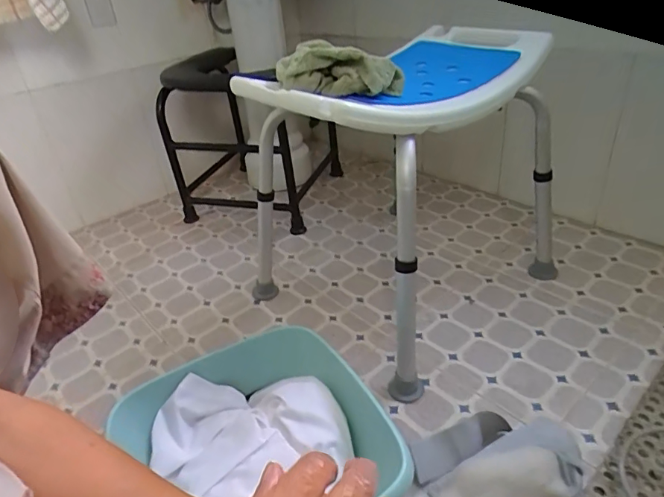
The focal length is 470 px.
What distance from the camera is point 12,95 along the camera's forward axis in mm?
1141

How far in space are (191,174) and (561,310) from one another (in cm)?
92.6

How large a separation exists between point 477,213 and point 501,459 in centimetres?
78.0

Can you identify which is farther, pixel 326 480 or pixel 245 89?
pixel 245 89

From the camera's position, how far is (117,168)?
1491mm

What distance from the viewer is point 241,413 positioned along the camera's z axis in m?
0.678

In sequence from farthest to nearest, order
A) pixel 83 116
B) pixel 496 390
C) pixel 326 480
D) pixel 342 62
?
1. pixel 83 116
2. pixel 496 390
3. pixel 342 62
4. pixel 326 480

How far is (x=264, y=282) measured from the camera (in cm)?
99.6

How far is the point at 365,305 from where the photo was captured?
3.097 ft

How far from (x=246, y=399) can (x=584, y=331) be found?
601 mm

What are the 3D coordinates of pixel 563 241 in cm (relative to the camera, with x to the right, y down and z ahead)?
(53.4, -1.5, 108.4)

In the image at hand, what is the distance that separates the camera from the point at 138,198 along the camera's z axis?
4.895ft

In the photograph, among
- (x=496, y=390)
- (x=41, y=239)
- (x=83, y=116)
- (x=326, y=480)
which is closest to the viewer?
(x=326, y=480)

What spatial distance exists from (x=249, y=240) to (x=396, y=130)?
2.198 feet

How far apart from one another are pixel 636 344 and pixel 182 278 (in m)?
0.928

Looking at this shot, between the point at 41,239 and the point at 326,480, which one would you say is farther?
the point at 41,239

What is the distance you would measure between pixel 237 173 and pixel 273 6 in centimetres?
53.6

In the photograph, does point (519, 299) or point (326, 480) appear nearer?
point (326, 480)

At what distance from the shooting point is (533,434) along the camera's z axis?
617 millimetres

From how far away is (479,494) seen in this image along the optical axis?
553mm

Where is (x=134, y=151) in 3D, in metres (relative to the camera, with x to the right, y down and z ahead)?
(-0.624, -0.306, 1.480)

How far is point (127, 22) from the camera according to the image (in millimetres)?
1366

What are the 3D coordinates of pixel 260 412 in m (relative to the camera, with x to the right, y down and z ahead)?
(-0.100, 0.230, 0.657)
